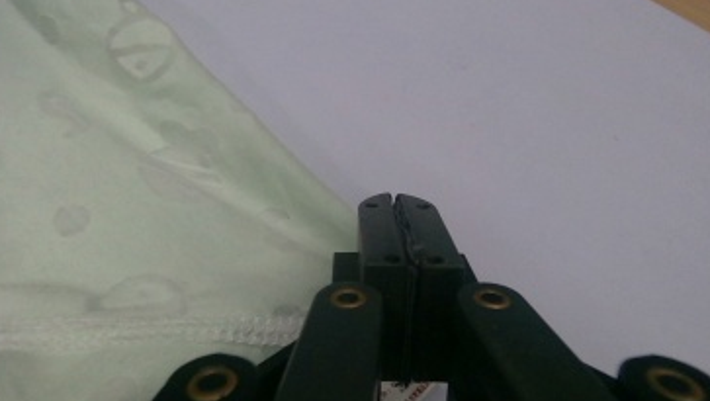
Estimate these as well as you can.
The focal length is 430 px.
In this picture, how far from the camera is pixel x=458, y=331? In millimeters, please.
About 69 millimeters.
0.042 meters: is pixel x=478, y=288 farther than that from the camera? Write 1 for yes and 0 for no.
1
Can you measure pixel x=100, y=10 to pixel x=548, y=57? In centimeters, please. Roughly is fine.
Roughly 17 centimeters.
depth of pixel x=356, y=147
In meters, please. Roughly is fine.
Close to 0.14 meters.
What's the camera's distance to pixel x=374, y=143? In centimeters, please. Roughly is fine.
The camera is 14 centimeters from pixel x=374, y=143.
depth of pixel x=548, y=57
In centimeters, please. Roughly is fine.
It's roughly 19 centimeters from the lens.
